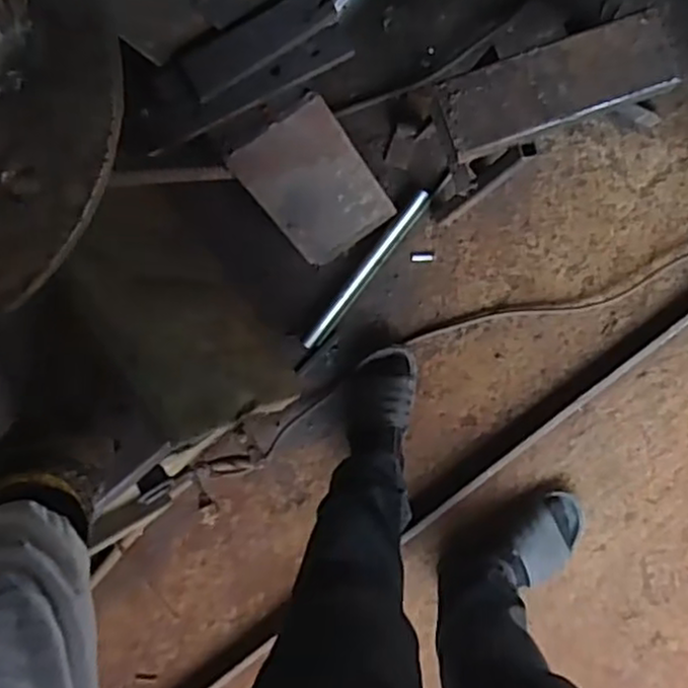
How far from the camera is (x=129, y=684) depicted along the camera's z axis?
4.198 feet

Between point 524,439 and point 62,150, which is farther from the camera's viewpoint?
point 524,439

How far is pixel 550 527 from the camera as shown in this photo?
1.148 meters

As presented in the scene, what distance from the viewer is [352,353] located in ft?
3.951

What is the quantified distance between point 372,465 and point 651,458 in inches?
17.60

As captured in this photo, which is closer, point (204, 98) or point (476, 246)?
point (204, 98)

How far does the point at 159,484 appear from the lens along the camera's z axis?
0.982 metres

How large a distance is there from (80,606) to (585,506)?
2.926 feet

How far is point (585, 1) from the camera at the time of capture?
3.709ft

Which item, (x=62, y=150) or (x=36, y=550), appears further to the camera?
(x=36, y=550)

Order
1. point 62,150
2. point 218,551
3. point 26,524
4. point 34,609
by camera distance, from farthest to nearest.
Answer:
point 218,551
point 26,524
point 34,609
point 62,150

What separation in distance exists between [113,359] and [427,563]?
26.47 inches

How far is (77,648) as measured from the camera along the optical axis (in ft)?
1.395

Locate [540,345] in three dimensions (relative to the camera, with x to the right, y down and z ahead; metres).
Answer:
(0.317, -0.002, 1.145)

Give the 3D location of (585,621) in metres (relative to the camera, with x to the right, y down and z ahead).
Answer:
(0.393, 0.440, 1.201)

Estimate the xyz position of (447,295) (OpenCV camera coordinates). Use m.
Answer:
(0.172, -0.084, 1.173)

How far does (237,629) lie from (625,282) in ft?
2.735

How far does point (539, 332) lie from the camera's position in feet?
3.759

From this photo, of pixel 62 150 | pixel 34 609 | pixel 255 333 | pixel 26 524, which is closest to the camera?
pixel 62 150

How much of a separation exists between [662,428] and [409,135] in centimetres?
61.6

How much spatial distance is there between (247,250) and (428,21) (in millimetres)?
488

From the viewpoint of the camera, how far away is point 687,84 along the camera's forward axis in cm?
107.5

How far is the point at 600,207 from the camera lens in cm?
111.6
